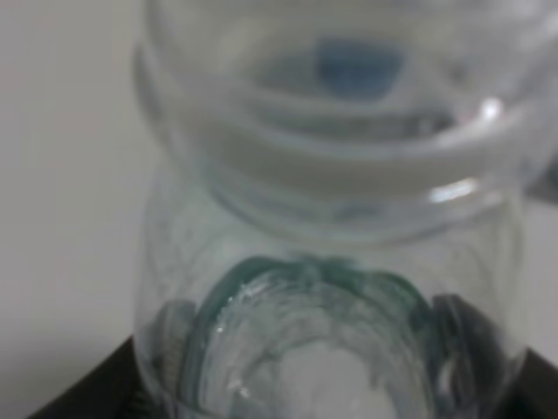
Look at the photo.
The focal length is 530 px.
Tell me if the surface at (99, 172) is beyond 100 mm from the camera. yes
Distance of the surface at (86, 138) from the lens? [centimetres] 25.5 cm
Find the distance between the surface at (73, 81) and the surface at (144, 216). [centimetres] 10.0 cm
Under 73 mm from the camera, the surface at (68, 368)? no
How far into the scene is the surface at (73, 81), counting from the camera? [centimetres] 28.1 cm
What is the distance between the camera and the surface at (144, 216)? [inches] 9.0 in
